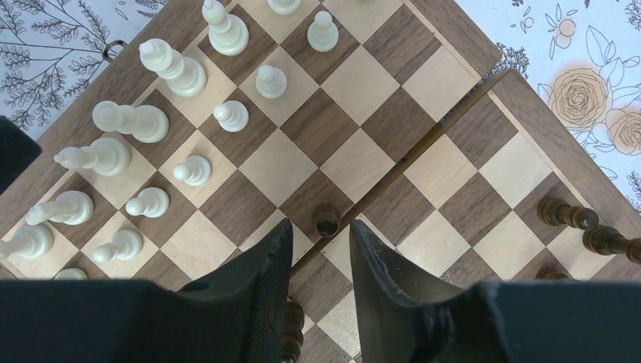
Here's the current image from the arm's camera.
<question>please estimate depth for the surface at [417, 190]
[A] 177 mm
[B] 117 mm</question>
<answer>[A]</answer>
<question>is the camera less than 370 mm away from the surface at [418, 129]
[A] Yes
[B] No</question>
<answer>[A]</answer>
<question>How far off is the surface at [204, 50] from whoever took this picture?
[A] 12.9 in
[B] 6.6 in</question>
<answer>[B]</answer>
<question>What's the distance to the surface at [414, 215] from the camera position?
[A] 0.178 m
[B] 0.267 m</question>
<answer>[A]</answer>
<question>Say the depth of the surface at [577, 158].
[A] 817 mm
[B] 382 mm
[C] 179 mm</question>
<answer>[C]</answer>
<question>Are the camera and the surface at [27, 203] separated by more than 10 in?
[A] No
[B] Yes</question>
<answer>[A]</answer>
